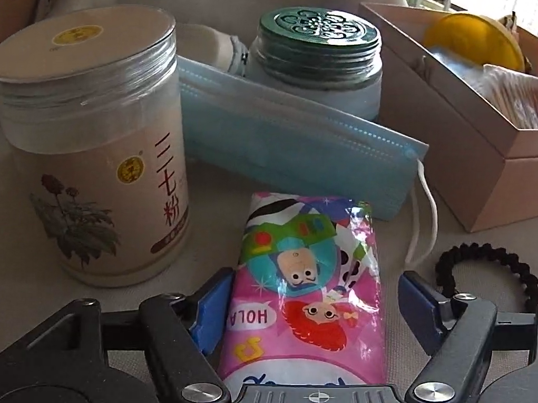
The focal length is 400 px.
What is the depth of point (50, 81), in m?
0.09
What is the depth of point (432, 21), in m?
0.33
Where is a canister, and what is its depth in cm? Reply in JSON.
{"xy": [83, 86], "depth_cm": 9.9}
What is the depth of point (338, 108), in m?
0.19
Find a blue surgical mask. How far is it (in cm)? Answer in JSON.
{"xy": [291, 143], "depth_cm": 18.4}
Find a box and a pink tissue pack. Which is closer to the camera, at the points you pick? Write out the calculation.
Box: at (496, 174), depth ≈ 18.3 cm
Pink tissue pack: at (305, 321), depth ≈ 11.7 cm
Comparison: 11.7 < 18.3
Answer: pink tissue pack
